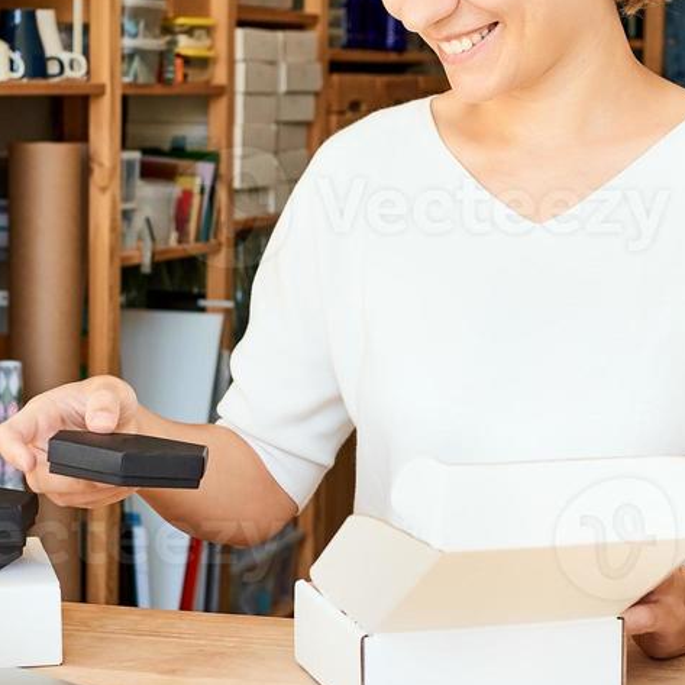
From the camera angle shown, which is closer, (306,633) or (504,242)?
(306,633)

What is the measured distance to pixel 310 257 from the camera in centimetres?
178

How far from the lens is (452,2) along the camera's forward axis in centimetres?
158

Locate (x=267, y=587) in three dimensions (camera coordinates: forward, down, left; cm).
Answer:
(401, 53, 16)

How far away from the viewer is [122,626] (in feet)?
4.96

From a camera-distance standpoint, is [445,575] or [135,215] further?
[135,215]

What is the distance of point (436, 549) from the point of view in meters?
1.16

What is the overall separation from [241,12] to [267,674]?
2.61m

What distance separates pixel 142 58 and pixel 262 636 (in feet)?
6.93

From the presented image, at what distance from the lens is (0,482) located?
3.04 meters

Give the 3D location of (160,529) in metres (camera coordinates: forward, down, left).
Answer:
(3.67, 0.37, 0.36)

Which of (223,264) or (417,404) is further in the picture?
(223,264)

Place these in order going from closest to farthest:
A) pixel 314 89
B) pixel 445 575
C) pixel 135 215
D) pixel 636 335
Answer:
1. pixel 445 575
2. pixel 636 335
3. pixel 135 215
4. pixel 314 89

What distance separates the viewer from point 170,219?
3.60 metres

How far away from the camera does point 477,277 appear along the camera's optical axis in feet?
5.55

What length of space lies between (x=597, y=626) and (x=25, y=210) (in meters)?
2.06

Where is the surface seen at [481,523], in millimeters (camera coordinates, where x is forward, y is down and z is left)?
(1175, 115, -88)

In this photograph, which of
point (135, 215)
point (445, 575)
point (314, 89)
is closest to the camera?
point (445, 575)

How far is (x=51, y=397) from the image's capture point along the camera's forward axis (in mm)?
1489

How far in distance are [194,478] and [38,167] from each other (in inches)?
75.4

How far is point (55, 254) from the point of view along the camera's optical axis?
319cm

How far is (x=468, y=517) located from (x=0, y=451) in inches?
18.0

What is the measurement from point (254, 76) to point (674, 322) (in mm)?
2285
